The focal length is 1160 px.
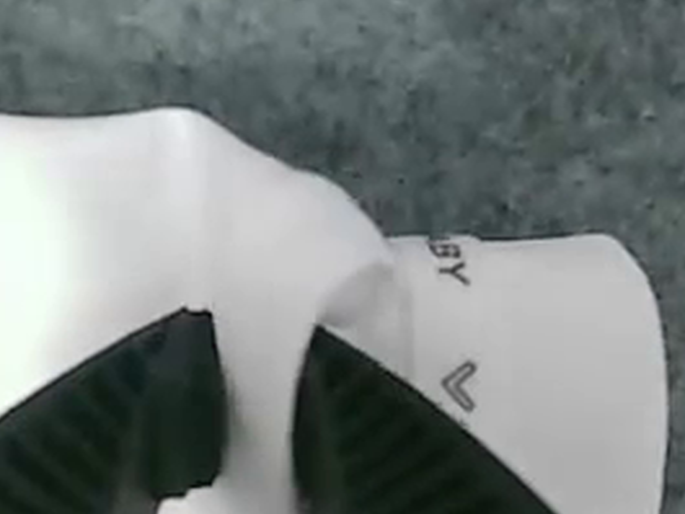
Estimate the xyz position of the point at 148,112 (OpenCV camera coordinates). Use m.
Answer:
(-0.023, -0.017, 0.136)

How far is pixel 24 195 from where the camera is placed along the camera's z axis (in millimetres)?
127

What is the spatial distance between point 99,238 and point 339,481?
0.136ft

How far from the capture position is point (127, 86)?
5.32 inches

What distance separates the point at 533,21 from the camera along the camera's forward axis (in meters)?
0.140

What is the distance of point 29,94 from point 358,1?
1.58 inches

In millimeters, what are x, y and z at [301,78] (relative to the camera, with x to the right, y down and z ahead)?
(-5, -21, 138)

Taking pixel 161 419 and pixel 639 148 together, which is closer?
pixel 161 419

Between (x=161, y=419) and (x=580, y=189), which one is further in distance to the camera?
(x=580, y=189)

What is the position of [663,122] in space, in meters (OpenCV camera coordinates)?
(0.040, -0.017, 0.146)

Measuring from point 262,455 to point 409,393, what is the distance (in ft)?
0.068

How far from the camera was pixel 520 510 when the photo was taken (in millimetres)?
100

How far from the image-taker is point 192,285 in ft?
0.431

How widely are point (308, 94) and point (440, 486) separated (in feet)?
0.176

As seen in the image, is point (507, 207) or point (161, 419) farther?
point (507, 207)

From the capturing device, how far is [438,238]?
0.448ft

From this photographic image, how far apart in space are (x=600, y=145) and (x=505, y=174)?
0.041 feet

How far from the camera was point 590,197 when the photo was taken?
147 mm

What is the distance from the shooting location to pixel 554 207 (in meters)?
0.146

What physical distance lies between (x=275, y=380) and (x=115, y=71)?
4.1 centimetres

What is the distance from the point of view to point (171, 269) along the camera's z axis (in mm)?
131
